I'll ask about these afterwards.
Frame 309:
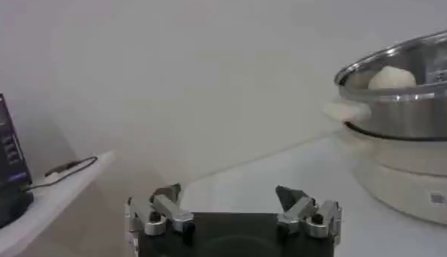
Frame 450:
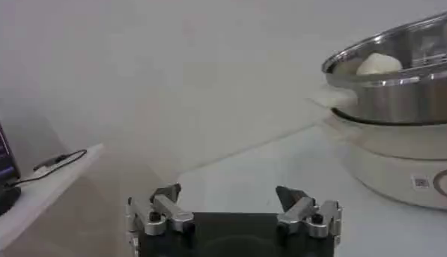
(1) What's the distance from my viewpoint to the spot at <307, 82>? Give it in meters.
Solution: Looks like 0.703 meters.
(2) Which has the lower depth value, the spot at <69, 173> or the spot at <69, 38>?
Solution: The spot at <69, 173> is nearer.
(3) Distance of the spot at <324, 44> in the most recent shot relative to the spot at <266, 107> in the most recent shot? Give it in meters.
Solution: Looks like 0.225 meters.
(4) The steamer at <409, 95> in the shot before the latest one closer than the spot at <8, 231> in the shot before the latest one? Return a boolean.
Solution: True
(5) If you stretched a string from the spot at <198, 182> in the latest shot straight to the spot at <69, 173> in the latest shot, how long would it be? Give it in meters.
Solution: approx 0.331 meters
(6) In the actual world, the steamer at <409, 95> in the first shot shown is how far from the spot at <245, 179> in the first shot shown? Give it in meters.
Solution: Roughly 0.466 meters.
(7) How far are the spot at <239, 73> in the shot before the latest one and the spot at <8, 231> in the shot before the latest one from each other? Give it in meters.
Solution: It's about 0.600 meters.
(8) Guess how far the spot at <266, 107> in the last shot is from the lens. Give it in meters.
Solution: I'd say 0.732 meters.
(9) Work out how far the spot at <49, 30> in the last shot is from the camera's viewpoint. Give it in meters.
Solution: Around 0.672 meters.
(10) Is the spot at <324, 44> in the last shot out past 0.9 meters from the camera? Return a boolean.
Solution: False
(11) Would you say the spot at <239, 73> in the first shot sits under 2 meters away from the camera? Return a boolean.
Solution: True
